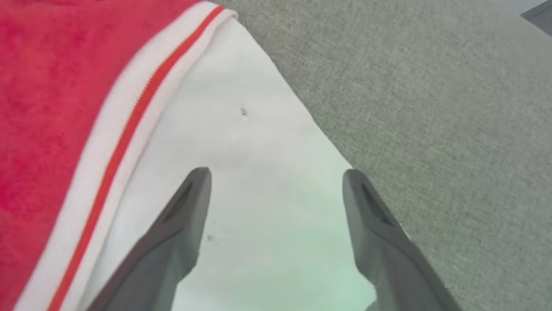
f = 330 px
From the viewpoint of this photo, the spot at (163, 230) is 8.6 centimeters away.
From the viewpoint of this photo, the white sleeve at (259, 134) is 14.2 centimeters away.
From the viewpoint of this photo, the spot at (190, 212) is 9.3 centimeters away.
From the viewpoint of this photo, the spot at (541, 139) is 18.5 centimeters away.
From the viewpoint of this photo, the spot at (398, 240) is 7.9 centimeters away.
